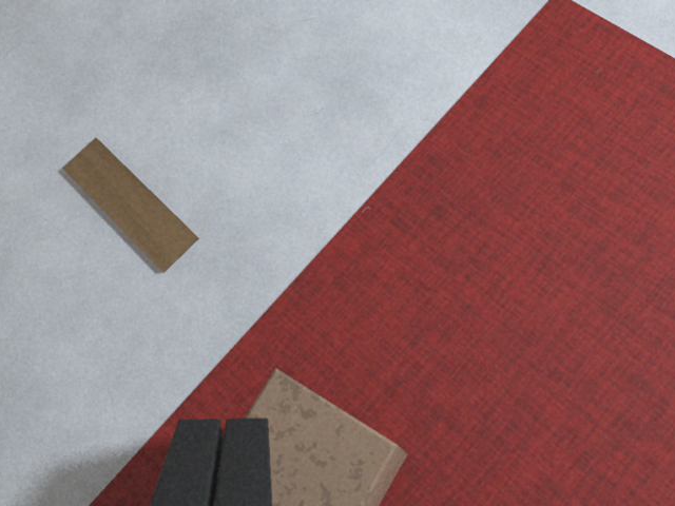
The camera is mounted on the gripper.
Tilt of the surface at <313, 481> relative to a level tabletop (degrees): 0°
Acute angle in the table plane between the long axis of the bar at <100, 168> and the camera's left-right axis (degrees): 44°
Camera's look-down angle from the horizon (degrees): 70°
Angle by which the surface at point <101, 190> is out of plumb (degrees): 90°
